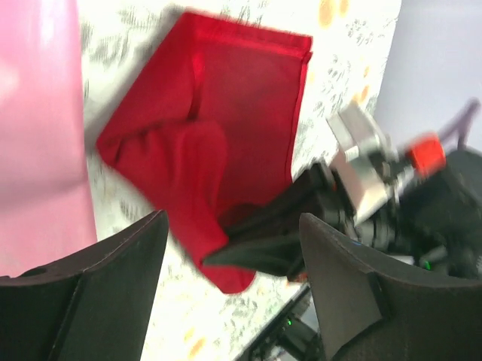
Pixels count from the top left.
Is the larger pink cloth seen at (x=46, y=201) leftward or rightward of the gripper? left
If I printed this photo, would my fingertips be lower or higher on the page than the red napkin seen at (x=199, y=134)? lower
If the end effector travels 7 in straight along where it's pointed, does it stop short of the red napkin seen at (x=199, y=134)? nope
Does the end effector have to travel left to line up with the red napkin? yep
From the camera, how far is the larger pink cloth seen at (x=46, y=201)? 6.2 in
